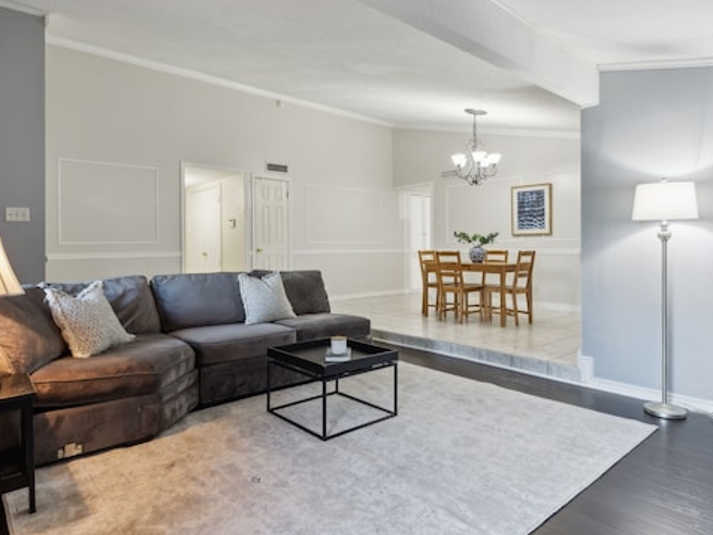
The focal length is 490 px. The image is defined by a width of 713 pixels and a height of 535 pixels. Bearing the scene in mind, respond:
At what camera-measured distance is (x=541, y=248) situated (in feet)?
23.8

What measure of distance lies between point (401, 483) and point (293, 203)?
5516 millimetres

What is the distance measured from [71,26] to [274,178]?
314 centimetres

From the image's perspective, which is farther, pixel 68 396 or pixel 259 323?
pixel 259 323

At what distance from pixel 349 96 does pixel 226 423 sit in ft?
16.1

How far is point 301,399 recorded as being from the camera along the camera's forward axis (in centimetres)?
338

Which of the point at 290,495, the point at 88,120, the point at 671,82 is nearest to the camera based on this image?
the point at 290,495

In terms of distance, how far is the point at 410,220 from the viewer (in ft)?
30.3

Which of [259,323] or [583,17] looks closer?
[583,17]

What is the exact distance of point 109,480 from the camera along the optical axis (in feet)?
7.37

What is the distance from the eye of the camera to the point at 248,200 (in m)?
6.70

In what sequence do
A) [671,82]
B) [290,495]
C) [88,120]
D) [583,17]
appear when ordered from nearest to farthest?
[290,495], [583,17], [671,82], [88,120]

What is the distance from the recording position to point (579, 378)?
12.6 feet

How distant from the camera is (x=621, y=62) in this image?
3453 mm

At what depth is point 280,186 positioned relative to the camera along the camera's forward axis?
7.09 m

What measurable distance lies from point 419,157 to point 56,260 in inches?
226

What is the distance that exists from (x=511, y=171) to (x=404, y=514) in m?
6.32

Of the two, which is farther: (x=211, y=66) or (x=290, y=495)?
(x=211, y=66)

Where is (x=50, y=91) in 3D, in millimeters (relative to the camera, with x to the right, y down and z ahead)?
(-3169, -1816, 4877)

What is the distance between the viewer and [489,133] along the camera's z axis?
752cm

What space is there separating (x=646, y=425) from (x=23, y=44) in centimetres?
548

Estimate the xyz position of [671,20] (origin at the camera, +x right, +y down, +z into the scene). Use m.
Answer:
(1.70, -1.33, 2.64)

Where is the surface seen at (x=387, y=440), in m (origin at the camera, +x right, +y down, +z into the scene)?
(0.17, 0.95, 2.73)
